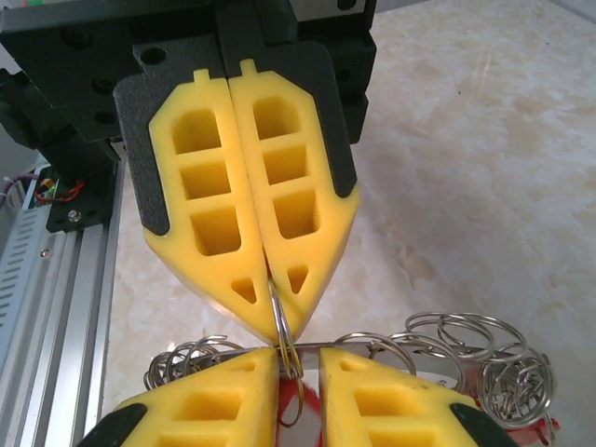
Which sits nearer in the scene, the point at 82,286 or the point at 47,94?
the point at 47,94

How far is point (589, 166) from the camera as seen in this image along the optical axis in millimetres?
369

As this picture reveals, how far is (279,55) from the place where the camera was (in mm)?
89

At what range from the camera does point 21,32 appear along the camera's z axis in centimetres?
8.5

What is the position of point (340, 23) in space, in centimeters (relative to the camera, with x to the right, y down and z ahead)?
(1.3, -6.5, 11.6)

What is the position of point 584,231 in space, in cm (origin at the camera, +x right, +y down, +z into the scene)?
(25.5, 0.4, 32.3)

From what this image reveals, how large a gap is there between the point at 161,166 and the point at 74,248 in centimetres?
37.9

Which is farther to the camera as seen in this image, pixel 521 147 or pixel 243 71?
pixel 521 147

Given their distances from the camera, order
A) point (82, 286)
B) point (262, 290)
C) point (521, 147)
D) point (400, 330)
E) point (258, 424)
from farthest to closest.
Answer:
point (521, 147) > point (82, 286) > point (400, 330) > point (262, 290) > point (258, 424)

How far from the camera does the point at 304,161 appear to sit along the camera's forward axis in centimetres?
9.0

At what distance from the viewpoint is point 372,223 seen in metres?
0.360

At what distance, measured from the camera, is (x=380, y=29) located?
0.618 m

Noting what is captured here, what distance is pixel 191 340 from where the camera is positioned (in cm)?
30.6

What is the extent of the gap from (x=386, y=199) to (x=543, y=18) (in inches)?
18.24

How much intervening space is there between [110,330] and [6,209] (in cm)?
25.9

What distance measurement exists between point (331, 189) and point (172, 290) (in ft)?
0.953

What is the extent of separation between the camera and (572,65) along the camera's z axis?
48.2 centimetres

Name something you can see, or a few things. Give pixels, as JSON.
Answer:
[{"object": "keyring", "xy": [281, 340]}]
